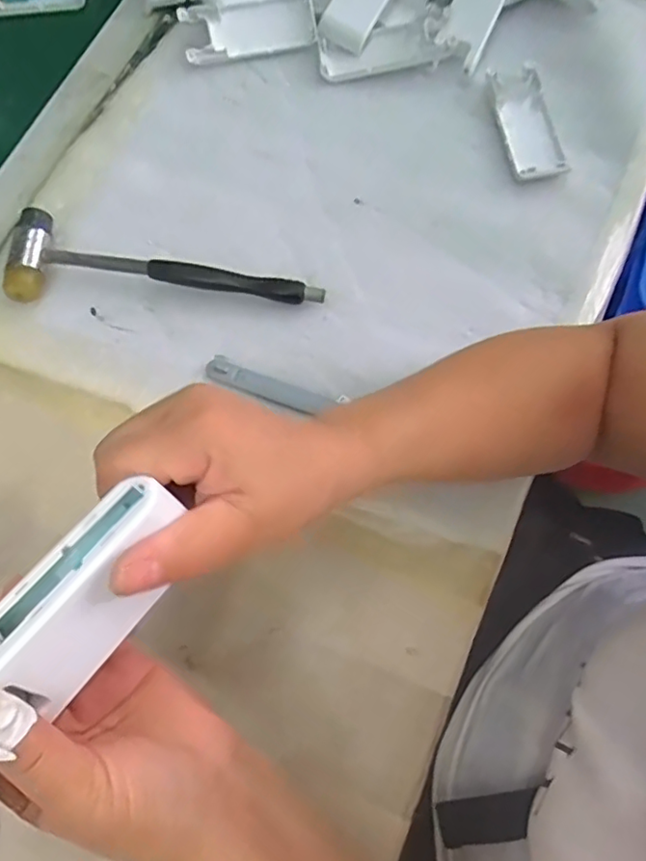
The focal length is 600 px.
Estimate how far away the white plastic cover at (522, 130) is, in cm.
44.4
